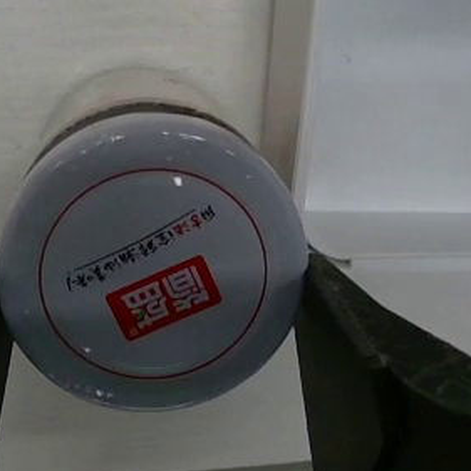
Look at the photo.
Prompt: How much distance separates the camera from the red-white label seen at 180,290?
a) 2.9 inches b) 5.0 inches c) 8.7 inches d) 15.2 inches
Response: b)

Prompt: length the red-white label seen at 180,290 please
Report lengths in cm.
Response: 2.0 centimetres

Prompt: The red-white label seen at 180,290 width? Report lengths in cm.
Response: 1.1 centimetres

